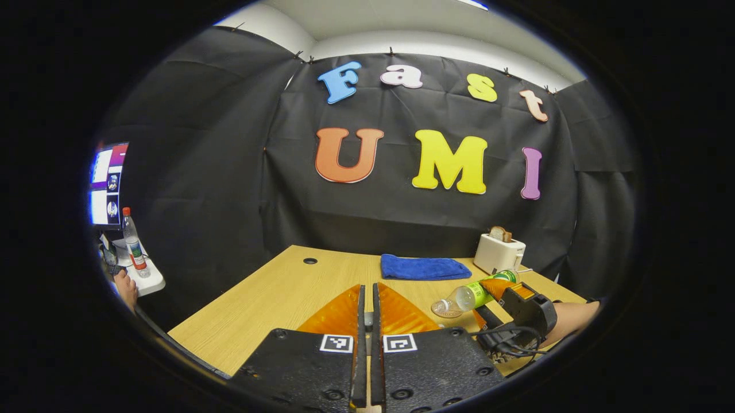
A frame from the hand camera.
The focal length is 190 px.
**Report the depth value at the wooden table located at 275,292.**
Around 39.0 centimetres

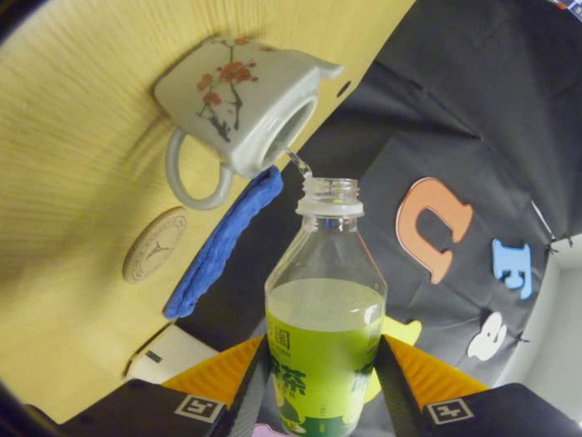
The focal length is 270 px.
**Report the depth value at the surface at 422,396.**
Around 6.4 centimetres

